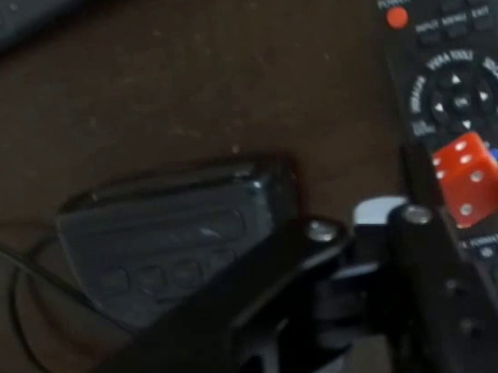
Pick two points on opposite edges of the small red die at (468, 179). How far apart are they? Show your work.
Physical size ≈ 2.0 cm
Opposite edges: (449, 144), (489, 215)
Size in the image = √((489 − 449)² + (215 − 144)²) = 81 px
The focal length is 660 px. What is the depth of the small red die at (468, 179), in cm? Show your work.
Distance from the camera = focal length × physical size / size in the image = 660 × 2.0 / 81 = 16.3 cm
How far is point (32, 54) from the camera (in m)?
0.323
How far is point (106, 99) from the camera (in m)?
0.320
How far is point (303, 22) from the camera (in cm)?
30.3
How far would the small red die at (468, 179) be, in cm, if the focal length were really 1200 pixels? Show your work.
Distance from the camera = focal length × physical size / size in the image = 1200 × 2.0 / 81 = 29.6 cm
